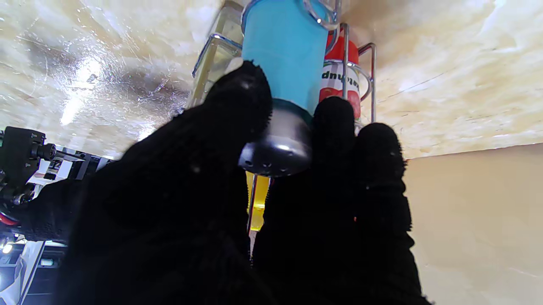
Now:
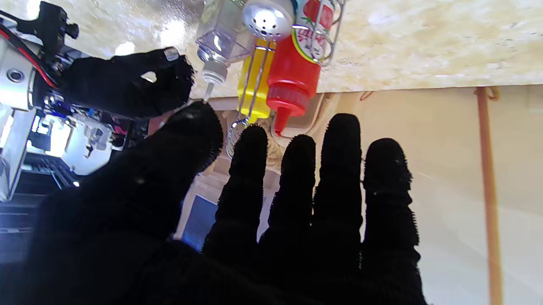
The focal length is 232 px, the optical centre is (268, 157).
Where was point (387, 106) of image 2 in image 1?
[431, 176]
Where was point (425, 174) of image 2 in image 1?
[522, 268]
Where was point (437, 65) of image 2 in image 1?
[495, 125]
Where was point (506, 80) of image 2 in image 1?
out of view
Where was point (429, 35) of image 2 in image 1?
[485, 94]
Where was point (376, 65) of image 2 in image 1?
[411, 133]
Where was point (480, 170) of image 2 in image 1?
out of view
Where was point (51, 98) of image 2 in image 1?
[10, 236]
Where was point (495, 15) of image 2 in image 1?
out of view
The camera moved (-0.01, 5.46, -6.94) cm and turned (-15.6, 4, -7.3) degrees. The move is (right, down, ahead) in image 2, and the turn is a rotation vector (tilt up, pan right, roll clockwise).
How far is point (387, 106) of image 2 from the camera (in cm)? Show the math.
In image 1: (431, 176)
Lens distortion: small
Without the rotation = (431, 176) rotated by (15.6, -4, 7.3) degrees = (409, 132)
Disparity in y = 132 - 106 = 26 px
Pixels from centre = 132 - 157 = -25 px
Depth = (focal length * move down - pixels from centre * move ahead) / disparity = (232 * 5.46 - (-25) * (-6.94)) / 26 = (1266.72 - 173.5) / 26 = 1093.22 / 26 = 42.0 cm
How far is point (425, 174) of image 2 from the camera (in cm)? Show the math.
In image 1: (522, 268)
Lens distortion: too large to triangulate
Depth: about 36.5 cm
